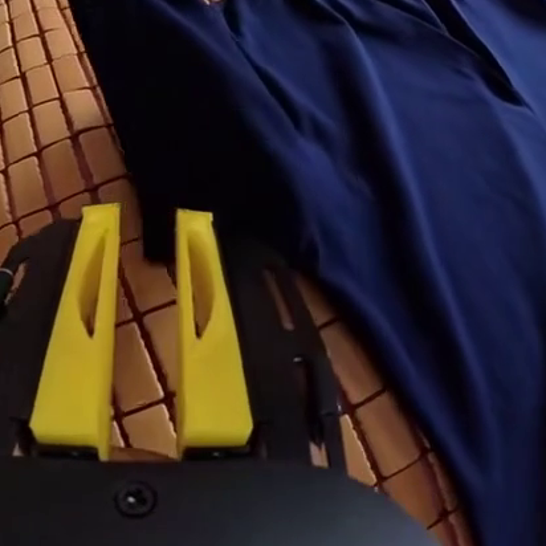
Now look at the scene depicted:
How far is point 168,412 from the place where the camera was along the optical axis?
6.47 inches

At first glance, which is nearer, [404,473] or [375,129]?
[404,473]

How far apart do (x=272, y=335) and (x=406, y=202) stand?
5.85 inches

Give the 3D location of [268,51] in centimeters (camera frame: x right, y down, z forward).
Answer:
(0.5, -14.9, 22.8)

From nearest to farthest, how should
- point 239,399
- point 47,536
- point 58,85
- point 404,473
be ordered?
point 47,536
point 239,399
point 404,473
point 58,85

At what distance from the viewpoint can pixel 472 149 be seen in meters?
0.226

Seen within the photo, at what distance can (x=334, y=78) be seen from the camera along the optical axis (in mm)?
226

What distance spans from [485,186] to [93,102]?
0.852 ft

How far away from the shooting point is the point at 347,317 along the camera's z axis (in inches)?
7.38

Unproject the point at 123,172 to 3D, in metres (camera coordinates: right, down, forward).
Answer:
(-0.083, -0.057, 0.194)

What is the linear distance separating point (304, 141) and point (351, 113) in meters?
0.040

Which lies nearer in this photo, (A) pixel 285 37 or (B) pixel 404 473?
(B) pixel 404 473

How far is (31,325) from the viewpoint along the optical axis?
0.070m

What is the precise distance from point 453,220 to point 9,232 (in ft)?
0.842

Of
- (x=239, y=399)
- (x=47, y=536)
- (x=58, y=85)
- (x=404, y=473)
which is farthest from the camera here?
(x=58, y=85)

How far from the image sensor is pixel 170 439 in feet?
0.522

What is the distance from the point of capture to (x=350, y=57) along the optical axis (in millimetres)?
231

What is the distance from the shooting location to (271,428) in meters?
0.071

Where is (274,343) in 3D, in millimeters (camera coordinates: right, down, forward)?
(1, 16, 85)

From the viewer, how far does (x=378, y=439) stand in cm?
17.5

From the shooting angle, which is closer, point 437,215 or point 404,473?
point 404,473

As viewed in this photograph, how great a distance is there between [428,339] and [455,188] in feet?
0.296

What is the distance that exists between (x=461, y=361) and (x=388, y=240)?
0.240 feet
